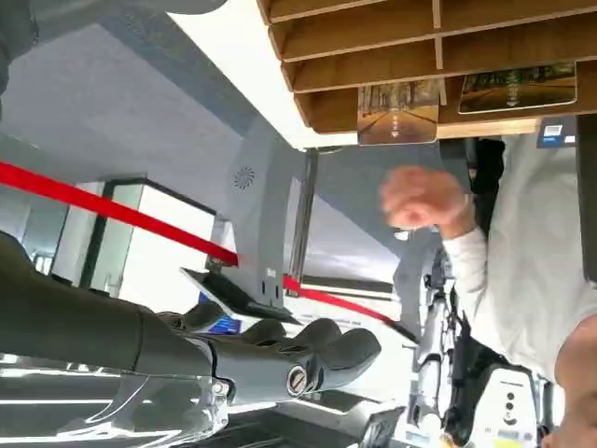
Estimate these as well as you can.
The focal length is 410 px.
which farther the spot at (173, 289) or the spot at (261, 212): The spot at (173, 289)
camera range to the spot at (554, 77): 0.7 ft
camera range to the spot at (134, 129): 8.1 ft
the spot at (50, 99) depth from viewpoint: 7.2 ft
the spot at (373, 192) depth estimate: 9.8 ft
Euclidean distance the spot at (134, 129) to the spot at (554, 77): 8.4 ft
